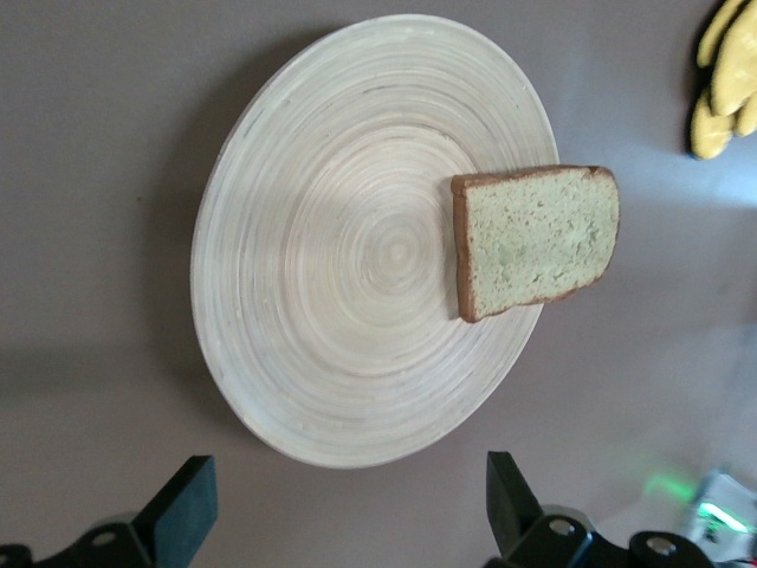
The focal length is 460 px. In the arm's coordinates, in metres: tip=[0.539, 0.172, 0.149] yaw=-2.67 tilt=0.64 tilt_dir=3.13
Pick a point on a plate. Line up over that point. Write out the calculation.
Plate: at (340, 352)
Spot straight below the gripper: (244, 337)
Gap right in the picture ≈ 0.069 m
Gap up in the picture ≈ -0.040 m
Picture right, in the arm's axes = (cos(yaw), sin(yaw)) = (cos(-2.67), sin(-2.67)) = (-0.891, -0.454)
Picture up, in the arm's axes = (-sin(yaw), cos(yaw)) = (0.454, -0.891)
Move = gap right × picture right + gap up × picture up = 0.069 × (-0.891, -0.454) + (-0.040) × (0.454, -0.891) = (-0.080, 0.004) m
Target = tip + move = (0.539, 0.172) + (-0.080, 0.004) = (0.459, 0.176) m
Length of the move = √((-0.080)² + 0.004²) = 0.080 m
Lined up already (within 0.02 m)? 0.080 ≥ 0.02, so no
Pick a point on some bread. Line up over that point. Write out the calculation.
Bread: at (535, 230)
Spot straight below the gripper: (244, 337)
Gap right in the picture ≈ 0.232 m
Gap up in the picture ≈ 0.029 m
Picture right, in the arm's axes = (cos(yaw), sin(yaw)) = (cos(-2.67), sin(-2.67)) = (-0.891, -0.454)
Picture up, in the arm's axes = (-sin(yaw), cos(yaw)) = (0.454, -0.891)
Move = gap right × picture right + gap up × picture up = 0.232 × (-0.891, -0.454) + 0.029 × (0.454, -0.891) = (-0.194, -0.131) m
Target = tip + move = (0.539, 0.172) + (-0.194, -0.131) = (0.345, 0.041) m
Length of the move = √((-0.194)² + (-0.131)²) = 0.234 m
Lined up already (within 0.02 m)? 0.234 ≥ 0.02, so no
